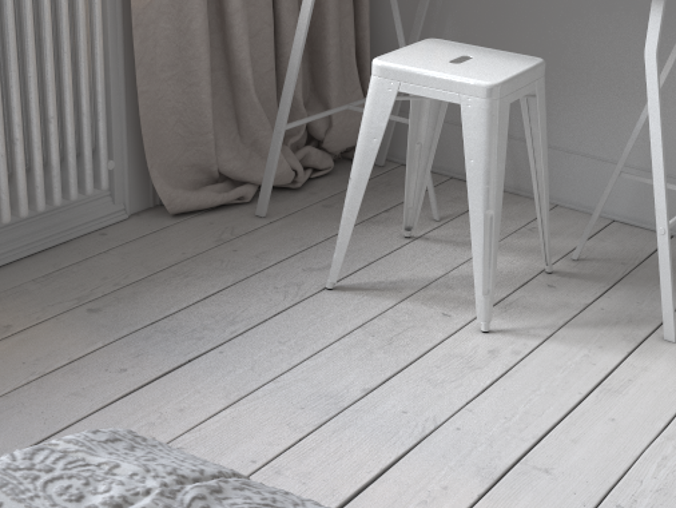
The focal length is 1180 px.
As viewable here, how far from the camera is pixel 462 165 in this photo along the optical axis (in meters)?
3.47

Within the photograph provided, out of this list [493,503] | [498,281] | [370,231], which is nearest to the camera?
[493,503]

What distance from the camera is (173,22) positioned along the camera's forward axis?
9.61ft

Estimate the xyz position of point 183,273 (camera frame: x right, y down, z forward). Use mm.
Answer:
(-350, 45, 2773)

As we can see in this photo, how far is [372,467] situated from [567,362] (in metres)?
0.58

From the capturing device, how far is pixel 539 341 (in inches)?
99.0

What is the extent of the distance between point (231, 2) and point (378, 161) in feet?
2.57

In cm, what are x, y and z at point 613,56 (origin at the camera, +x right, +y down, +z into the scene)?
(73, -52, 310)

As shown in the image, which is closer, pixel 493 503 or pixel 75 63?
pixel 493 503

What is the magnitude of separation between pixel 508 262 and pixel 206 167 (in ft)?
2.72

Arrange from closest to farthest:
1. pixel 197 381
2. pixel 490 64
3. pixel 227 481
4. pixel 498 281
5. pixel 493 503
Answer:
pixel 227 481, pixel 493 503, pixel 197 381, pixel 490 64, pixel 498 281

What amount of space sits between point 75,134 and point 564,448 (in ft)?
4.42

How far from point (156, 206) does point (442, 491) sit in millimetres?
1439

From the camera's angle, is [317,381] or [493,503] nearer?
[493,503]

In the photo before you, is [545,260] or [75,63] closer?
[75,63]

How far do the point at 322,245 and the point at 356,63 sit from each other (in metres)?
0.66

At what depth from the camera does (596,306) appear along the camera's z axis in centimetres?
269

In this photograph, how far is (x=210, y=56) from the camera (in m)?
3.06

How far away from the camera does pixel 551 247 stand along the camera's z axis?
3.01 meters

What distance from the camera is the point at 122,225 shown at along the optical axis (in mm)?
3029

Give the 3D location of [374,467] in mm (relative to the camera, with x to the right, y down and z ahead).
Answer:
(64, 368, 2044)

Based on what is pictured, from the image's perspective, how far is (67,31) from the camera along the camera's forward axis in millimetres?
2624

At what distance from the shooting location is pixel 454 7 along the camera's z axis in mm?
3335
